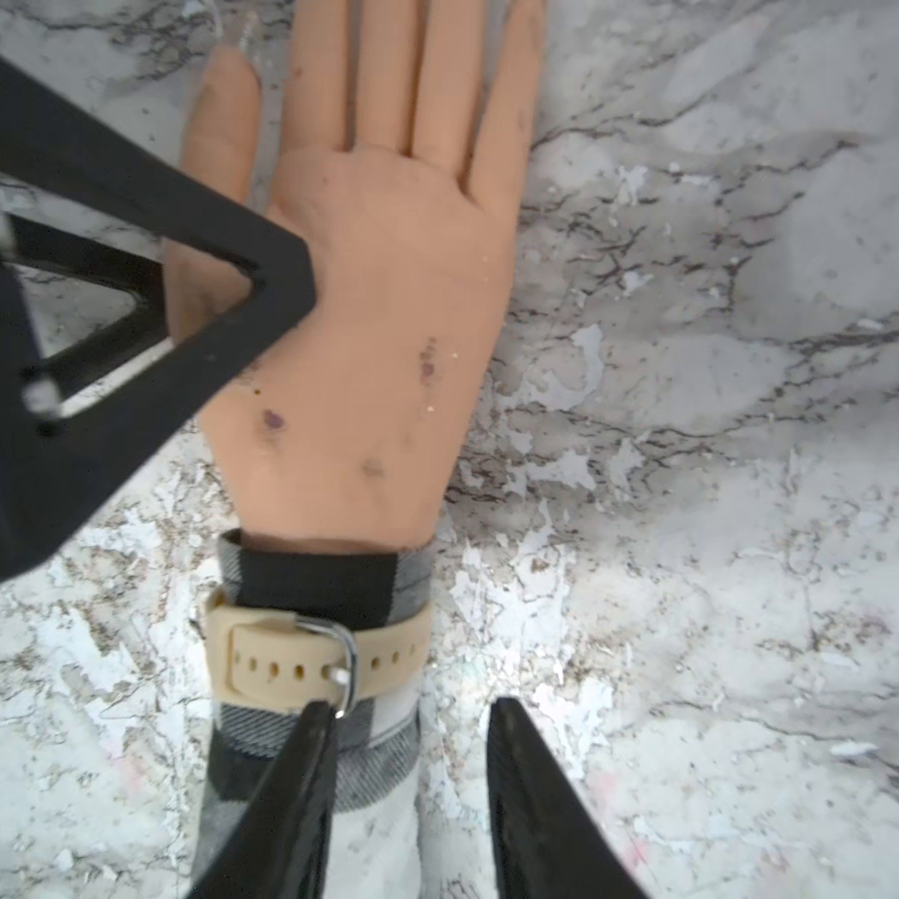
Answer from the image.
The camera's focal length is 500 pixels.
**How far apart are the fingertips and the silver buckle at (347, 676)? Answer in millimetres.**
19 millimetres

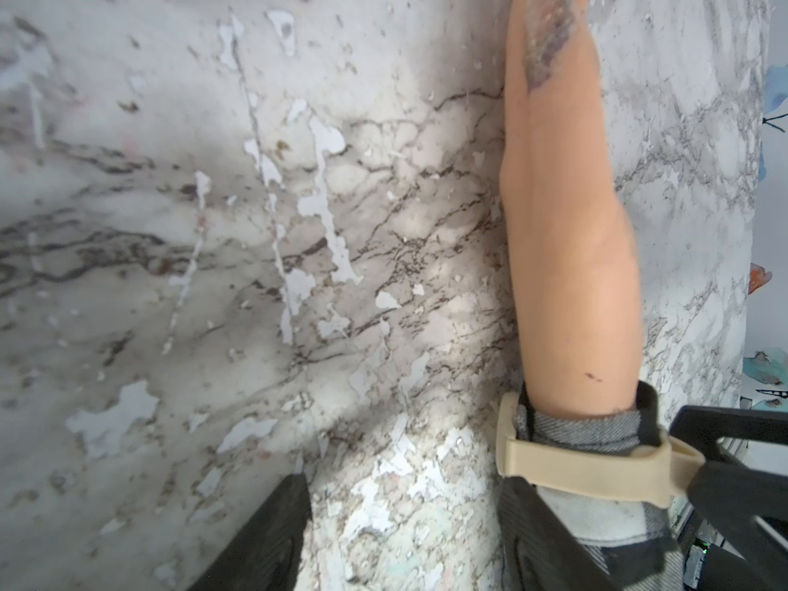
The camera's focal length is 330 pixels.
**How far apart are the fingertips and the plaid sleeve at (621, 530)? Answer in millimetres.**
89 millimetres

